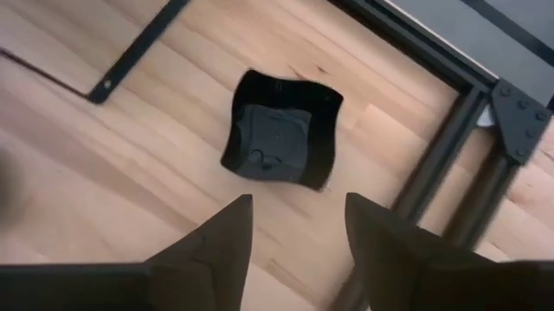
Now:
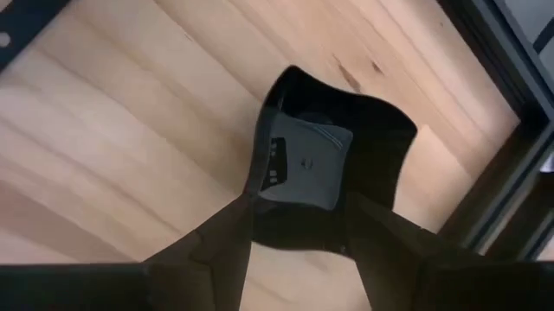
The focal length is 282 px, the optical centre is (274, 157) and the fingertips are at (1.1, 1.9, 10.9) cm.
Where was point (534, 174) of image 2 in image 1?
[475, 128]
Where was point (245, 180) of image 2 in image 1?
[226, 142]
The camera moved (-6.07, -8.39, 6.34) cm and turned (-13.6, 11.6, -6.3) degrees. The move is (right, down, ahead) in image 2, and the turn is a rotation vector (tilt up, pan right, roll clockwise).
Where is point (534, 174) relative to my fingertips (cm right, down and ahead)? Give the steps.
Same point in image 1: (475, 128)
Lens distortion: small
With the camera's turn undone = (475, 128) rotated by (13.6, -11.6, 6.3) degrees = (410, 83)
Shift in x = 410 - 534 = -124 px
Pixels from centre = 410 - 274 = 136 px
Depth = (focal length · move right - pixels from centre · move ahead) / shift = (282 · (-6.07) - 136 · 6.34) / (-124) = (-1711.74 - 862.24) / (-124) = -2573.98 / (-124) = 20.8 cm
Right of the camera ≈ 19.5 cm
Down from the camera ≈ 1.3 cm
Offset = (right, down, depth) - fingertips = (19.5, 1.3, 20.8) - (1.1, 1.9, 10.9) = (18.4, -0.6, 9.9) cm
Would the fingertips close on that exact spot? no
